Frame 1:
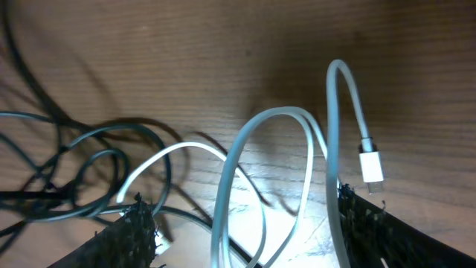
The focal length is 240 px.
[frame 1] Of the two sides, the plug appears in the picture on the right.
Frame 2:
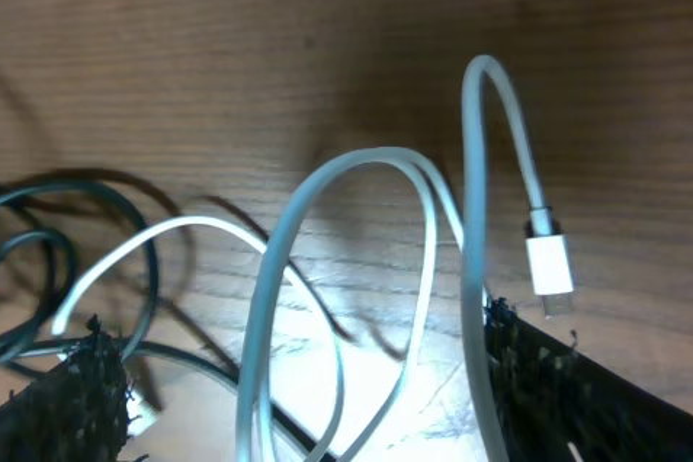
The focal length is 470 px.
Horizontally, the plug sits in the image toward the right.
